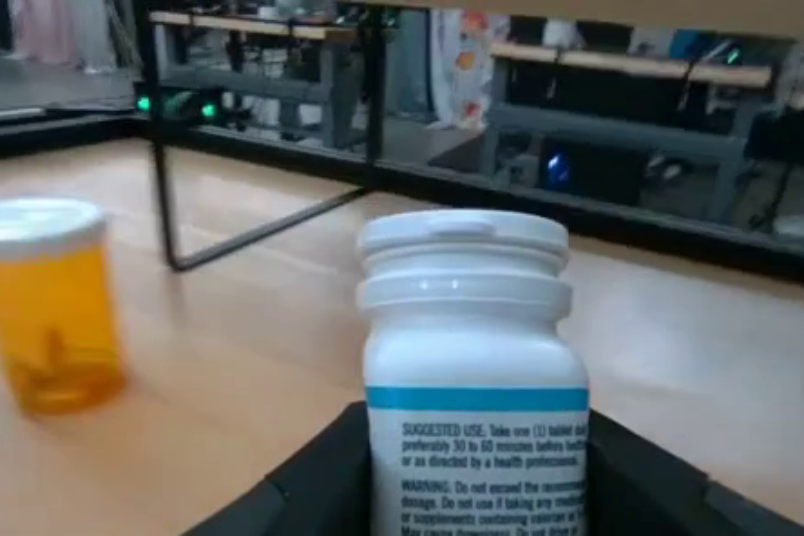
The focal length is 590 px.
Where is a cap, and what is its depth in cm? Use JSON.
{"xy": [15, 229], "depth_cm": 17.6}
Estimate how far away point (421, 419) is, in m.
0.082
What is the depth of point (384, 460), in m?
0.084
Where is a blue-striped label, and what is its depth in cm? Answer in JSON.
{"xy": [426, 399], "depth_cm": 8.2}
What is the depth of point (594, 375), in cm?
25.1
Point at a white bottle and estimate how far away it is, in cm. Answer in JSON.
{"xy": [473, 373], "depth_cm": 8.1}
